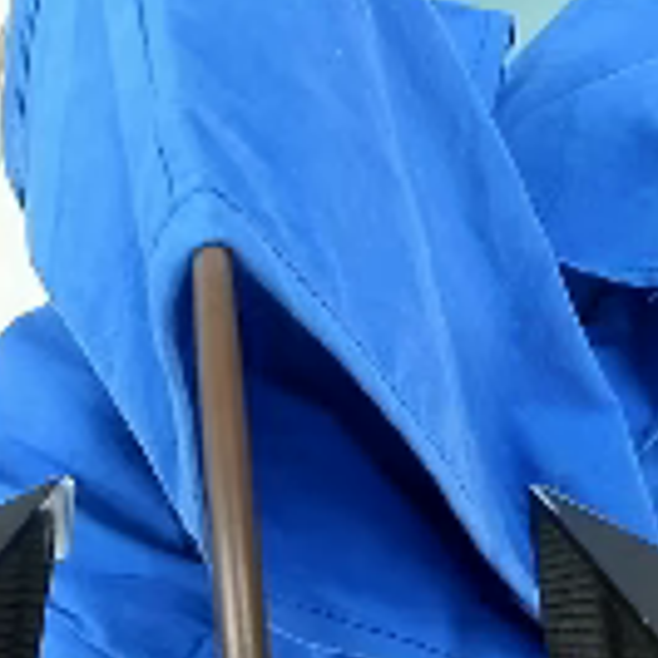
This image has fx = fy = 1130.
From the look of it, the point at (x=531, y=27) is 0.569 meters from the camera.
The distance between the camera and the point at (x=81, y=561) comes out to 0.380 meters.
A string stretched from the point at (x=150, y=650) to the point at (x=101, y=611) would measure 0.021 meters.
